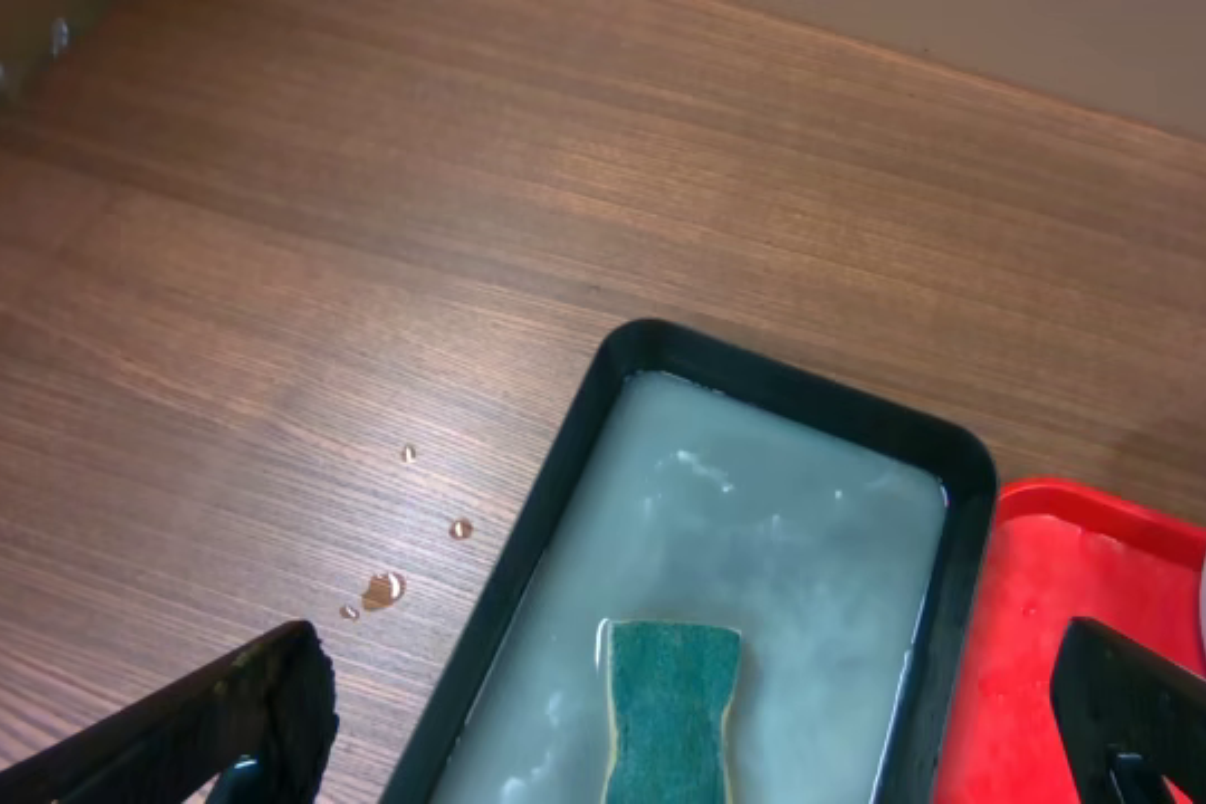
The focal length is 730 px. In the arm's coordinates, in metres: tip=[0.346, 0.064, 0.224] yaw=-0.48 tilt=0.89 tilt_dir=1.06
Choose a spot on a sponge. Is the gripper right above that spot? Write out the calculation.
Sponge: at (675, 659)
Spot straight below the gripper: (671, 711)
Offset right in the image: about 0.001 m
Offset up in the image: about 0.020 m
Image right, in the arm's axes = (cos(yaw), sin(yaw)) = (cos(-0.48), sin(-0.48)) = (0.887, -0.462)
Image up, in the arm's axes = (-sin(yaw), cos(yaw)) = (0.462, 0.887)
Move = offset right * image right + offset up * image up = 0.001 * (0.887, -0.462) + 0.020 * (0.462, 0.887) = (0.010, 0.017) m
New position = tip + move = (0.346, 0.064) + (0.010, 0.017) = (0.356, 0.081) m
Length of the move = sqrt(0.010^2 + 0.017^2) = 0.01972 m
Lined up (within 0.02 m)? 0.01972 < 0.02, so yes
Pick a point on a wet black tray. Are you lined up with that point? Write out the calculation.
Wet black tray: at (932, 445)
Spot straight below the gripper: (671, 711)
Offset right in the image: about 0.120 m
Offset up in the image: about 0.116 m
Image right, in the arm's axes = (cos(yaw), sin(yaw)) = (cos(-0.48), sin(-0.48)) = (0.887, -0.462)
Image up, in the arm's axes = (-sin(yaw), cos(yaw)) = (0.462, 0.887)
Move = offset right * image right + offset up * image up = 0.120 * (0.887, -0.462) + 0.116 * (0.462, 0.887) = (0.160, 0.047) m
New position = tip + move = (0.346, 0.064) + (0.160, 0.047) = (0.506, 0.111) m
Length of the move = sqrt(0.160^2 + 0.047^2) = 0.167 m
Lined up (within 0.02 m)? 0.167 >= 0.02, so no
